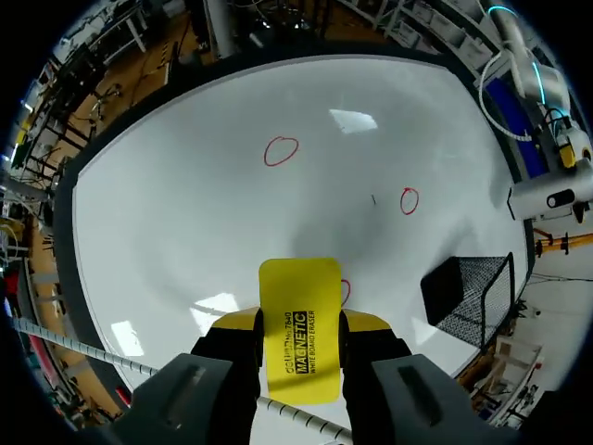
Give me the depth of the spot at pixel (230,200). (Unit: mm)
Answer: 186
Work out how far the spot at pixel (309,68) is from the camera's viewpoint. (Unit: mm)
Answer: 215
What's the z-distance of the spot at pixel (399,210) from the camera, in mm?
Answer: 201
Give the depth of the spot at pixel (148,154) relative to the camera. (Unit: mm)
Answer: 183
Give me the range from the camera to the spot at pixel (272,244). (Unit: mm)
Answer: 185
